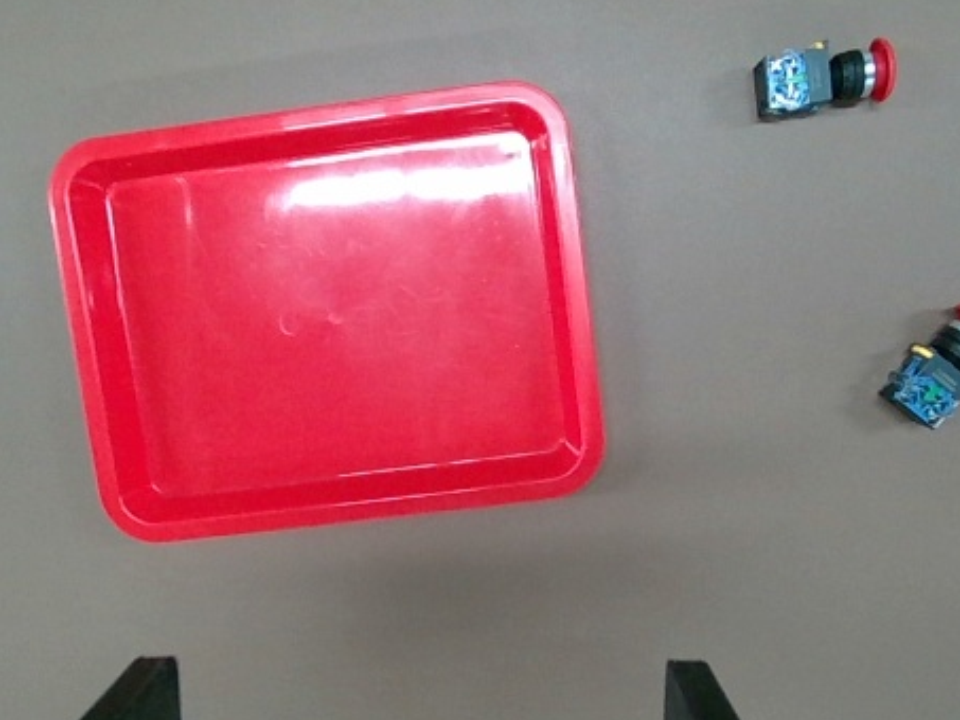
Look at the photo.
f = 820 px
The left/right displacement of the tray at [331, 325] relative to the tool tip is 8.8 cm left.
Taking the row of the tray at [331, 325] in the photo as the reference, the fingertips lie below it.
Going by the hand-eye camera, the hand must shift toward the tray up.
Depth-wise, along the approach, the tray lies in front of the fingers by 39.4 cm.
